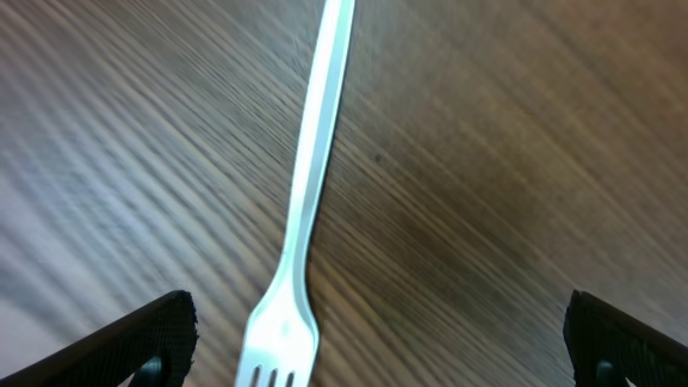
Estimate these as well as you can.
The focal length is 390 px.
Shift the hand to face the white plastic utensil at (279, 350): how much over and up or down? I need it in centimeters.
Correction is 3.7 centimetres left and 5.0 centimetres down.
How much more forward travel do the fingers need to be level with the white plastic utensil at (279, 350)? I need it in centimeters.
2.8 centimetres in the pointing direction.
